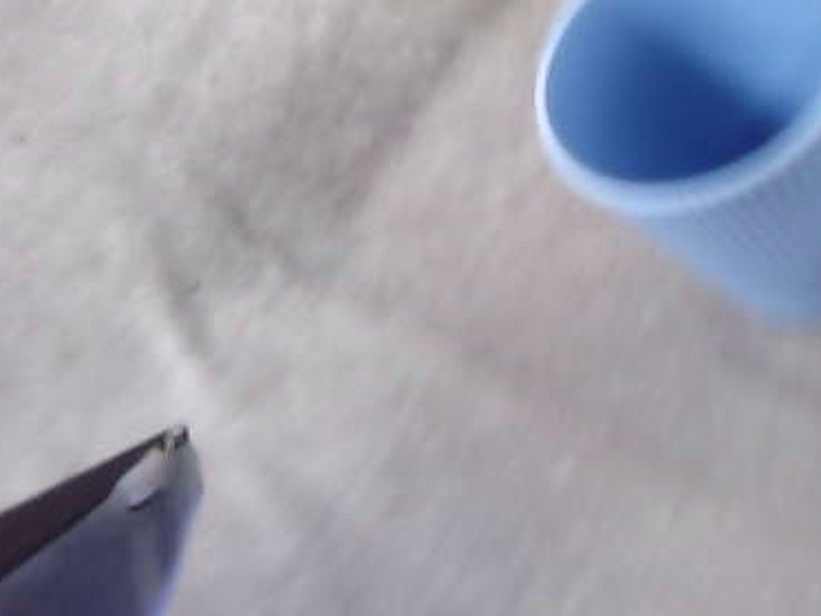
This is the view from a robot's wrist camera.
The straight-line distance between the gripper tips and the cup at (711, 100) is 18.6 cm.
